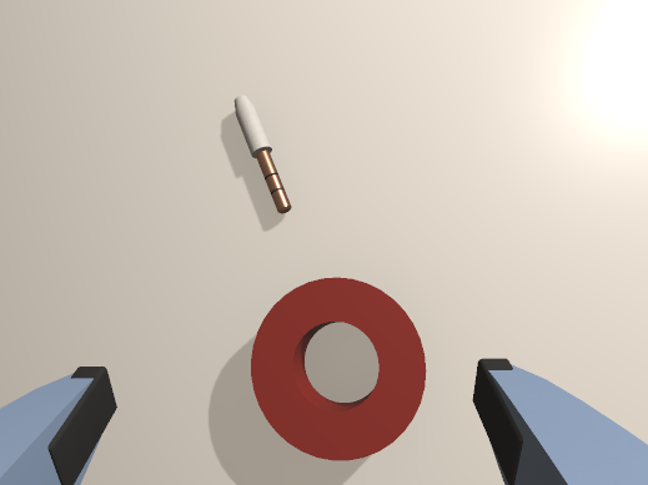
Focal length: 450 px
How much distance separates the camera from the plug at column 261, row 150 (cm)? 19.9 cm
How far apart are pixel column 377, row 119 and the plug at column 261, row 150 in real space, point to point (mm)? 53 mm
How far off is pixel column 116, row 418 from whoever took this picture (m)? 0.198 m
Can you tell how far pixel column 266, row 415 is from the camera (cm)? 16.6 cm
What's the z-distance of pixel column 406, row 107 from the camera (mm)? 198 mm
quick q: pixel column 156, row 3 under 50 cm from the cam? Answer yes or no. yes
